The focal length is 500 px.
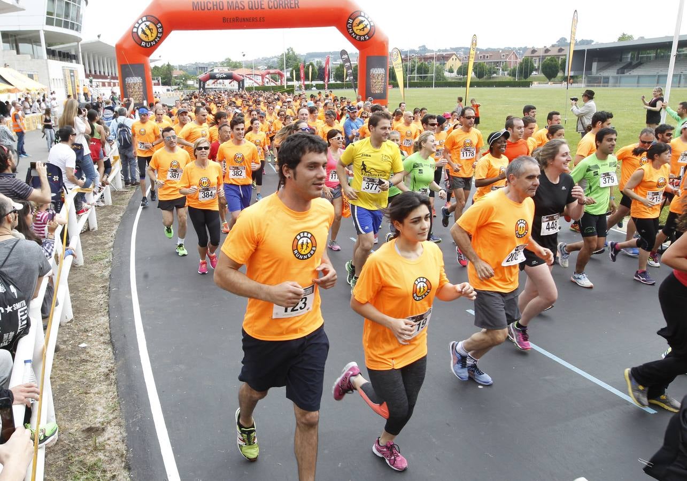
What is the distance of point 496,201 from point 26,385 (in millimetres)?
3606

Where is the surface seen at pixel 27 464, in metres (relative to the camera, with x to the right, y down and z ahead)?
(-1.38, 0.98, 2.20)

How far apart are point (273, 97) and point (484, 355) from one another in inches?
1111

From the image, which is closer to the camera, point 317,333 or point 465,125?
point 317,333

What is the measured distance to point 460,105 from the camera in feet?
58.8

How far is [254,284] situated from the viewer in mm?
2885

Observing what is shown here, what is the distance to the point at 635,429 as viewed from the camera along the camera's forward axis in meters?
4.02

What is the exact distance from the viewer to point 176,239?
9.45 meters

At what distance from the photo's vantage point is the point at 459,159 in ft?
29.9

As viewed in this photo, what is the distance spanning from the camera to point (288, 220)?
9.80 feet

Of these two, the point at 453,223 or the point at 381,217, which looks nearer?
the point at 381,217

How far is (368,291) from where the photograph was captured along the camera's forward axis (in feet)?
10.6

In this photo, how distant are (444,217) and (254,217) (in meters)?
7.22

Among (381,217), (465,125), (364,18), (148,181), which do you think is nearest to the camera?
(381,217)

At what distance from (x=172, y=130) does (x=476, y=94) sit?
57.1 meters

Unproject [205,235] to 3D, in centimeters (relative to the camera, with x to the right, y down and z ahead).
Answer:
(-205, -7, 745)

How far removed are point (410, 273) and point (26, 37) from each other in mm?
73373

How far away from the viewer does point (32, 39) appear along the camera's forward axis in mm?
62062

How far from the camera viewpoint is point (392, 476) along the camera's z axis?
138 inches

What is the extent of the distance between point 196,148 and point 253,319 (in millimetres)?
4819

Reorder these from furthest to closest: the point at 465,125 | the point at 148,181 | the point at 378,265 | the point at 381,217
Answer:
the point at 148,181 > the point at 465,125 > the point at 381,217 > the point at 378,265

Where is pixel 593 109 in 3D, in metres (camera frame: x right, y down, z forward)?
(6.61, -3.47, 13.31)

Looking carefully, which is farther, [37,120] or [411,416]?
[37,120]
